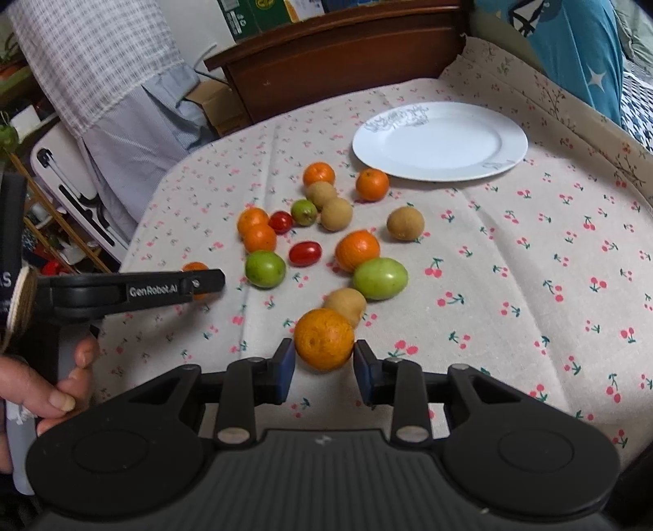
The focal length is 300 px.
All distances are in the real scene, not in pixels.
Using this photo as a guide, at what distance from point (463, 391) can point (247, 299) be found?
19.5cm

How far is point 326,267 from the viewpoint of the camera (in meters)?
0.236

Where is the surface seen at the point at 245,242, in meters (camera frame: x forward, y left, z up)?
(0.262, 0.068, 0.028)

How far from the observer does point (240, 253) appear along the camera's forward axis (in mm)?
282

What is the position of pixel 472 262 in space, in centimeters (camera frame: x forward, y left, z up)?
(19.7, -10.7, 0.8)

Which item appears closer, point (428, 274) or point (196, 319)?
point (428, 274)

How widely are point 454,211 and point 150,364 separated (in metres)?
0.293

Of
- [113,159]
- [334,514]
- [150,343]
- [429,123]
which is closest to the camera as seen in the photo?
[334,514]

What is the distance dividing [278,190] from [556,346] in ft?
0.995

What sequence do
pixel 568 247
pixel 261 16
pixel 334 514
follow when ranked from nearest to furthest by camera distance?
pixel 334 514 < pixel 568 247 < pixel 261 16

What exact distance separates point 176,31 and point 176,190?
699 millimetres

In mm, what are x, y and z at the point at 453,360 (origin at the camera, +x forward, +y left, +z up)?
(158, -76, -50)

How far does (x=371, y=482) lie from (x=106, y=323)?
356 mm

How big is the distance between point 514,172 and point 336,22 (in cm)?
37.6

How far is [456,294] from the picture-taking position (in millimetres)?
186

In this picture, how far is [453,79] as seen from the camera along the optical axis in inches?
15.94

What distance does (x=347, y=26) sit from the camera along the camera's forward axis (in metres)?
0.383

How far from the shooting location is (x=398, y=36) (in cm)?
38.9

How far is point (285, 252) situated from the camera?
0.263 m

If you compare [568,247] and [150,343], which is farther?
[150,343]

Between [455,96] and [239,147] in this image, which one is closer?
[455,96]

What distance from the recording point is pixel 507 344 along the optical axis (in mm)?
151

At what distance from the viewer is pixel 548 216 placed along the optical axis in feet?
0.653
